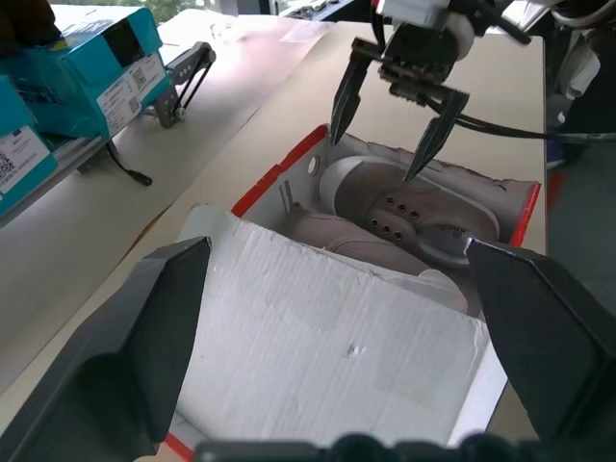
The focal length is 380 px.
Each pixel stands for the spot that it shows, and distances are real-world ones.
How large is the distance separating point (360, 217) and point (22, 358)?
29.8cm

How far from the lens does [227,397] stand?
241mm

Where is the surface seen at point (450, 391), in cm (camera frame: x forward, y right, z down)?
(19.4, 7.4, 8.2)

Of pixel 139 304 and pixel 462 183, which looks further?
pixel 462 183

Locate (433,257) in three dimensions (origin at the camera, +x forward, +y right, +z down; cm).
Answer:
(31.1, 10.4, 2.0)

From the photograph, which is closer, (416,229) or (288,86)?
(416,229)

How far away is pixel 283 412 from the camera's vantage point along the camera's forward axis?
8.85 inches

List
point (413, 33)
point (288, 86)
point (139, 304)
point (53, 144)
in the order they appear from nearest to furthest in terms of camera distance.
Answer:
point (139, 304)
point (413, 33)
point (53, 144)
point (288, 86)

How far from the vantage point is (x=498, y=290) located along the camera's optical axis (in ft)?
0.29

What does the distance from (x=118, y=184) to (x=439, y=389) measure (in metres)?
0.40

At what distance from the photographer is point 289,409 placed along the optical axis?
224 mm

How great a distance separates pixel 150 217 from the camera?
0.40 metres

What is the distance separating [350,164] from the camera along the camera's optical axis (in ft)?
1.12

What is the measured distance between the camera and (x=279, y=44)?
26.26 inches

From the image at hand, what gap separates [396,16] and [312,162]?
0.487 ft

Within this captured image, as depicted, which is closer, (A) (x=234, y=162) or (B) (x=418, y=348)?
(B) (x=418, y=348)

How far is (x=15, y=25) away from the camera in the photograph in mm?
332

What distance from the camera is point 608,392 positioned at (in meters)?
0.06

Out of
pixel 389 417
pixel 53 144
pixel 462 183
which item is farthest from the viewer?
pixel 53 144

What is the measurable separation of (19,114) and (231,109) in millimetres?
263

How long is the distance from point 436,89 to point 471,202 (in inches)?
3.68

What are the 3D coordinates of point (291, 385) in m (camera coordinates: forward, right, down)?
(0.226, -0.009, 0.091)

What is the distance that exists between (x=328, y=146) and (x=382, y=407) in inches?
9.47
